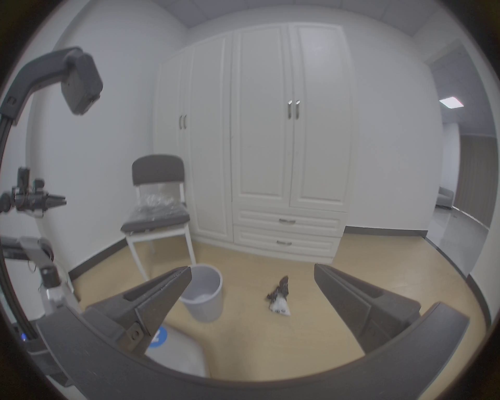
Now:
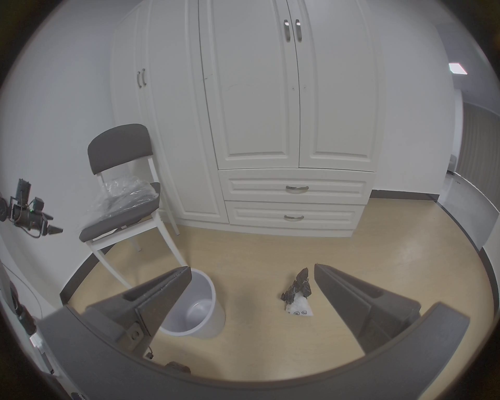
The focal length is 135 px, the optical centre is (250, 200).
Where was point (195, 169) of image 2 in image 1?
[214, 198]
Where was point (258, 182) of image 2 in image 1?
[260, 213]
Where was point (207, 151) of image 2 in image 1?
[226, 187]
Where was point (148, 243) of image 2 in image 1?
[163, 248]
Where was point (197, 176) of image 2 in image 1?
[215, 203]
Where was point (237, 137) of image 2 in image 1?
[249, 181]
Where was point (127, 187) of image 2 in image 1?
[163, 201]
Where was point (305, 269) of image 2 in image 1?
[286, 276]
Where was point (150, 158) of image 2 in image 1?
[181, 184]
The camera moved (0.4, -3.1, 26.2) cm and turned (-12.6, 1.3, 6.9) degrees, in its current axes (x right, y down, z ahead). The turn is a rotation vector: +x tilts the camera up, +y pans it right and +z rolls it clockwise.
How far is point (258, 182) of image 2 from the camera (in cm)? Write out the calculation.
Same point in image 1: (260, 213)
Lens distortion: small
With the camera's turn undone = (260, 213) rotated by (12.6, -1.3, -6.9) degrees = (257, 182)
Shift in x = 257 − 258 = -1 px, too small to triangulate
Estimated depth ≈ 66.4 cm
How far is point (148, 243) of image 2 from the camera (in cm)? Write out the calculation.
Same point in image 1: (163, 248)
Lens distortion: too large to triangulate
Estimated depth ≈ 84.8 cm
